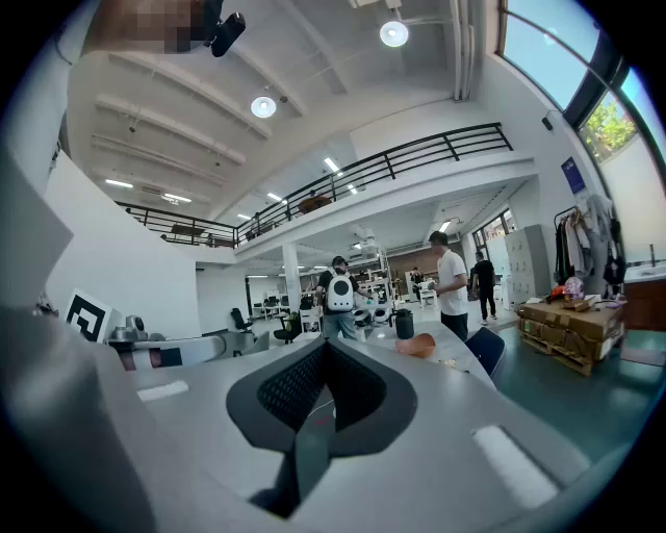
[request] Please tell me the depth of the container at (416, 345) as seen from the camera.
[reply] Approximately 0.85 m.
[request] Which has more distance from the camera: pixel (238, 160) or pixel (315, 315)?
[reply] Pixel (238, 160).
[request] Which of pixel (297, 288) and pixel (393, 184) is the camera farther from?
[reply] Pixel (297, 288).
